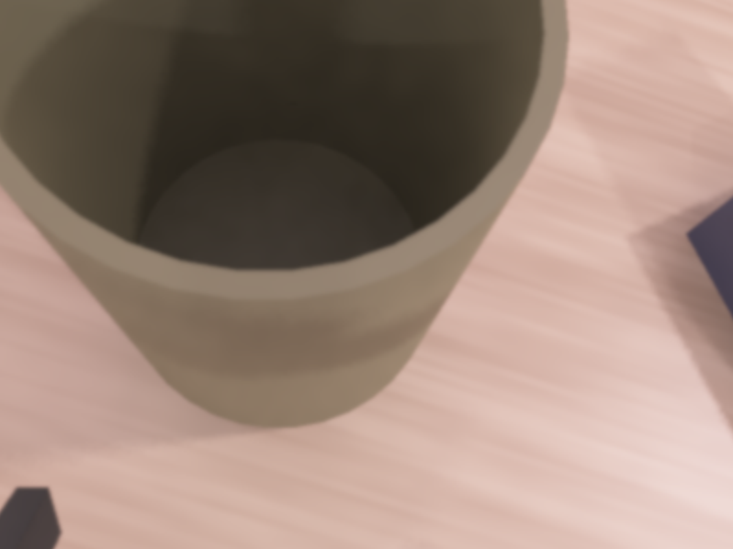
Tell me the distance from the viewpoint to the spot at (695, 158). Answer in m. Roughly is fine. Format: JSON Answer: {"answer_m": 0.22}
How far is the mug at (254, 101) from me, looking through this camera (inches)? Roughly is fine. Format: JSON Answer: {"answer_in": 7}
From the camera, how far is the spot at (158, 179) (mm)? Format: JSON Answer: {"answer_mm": 193}
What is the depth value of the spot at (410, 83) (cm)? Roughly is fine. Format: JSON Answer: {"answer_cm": 16}
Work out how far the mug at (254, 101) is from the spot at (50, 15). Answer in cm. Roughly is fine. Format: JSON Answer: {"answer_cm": 7}
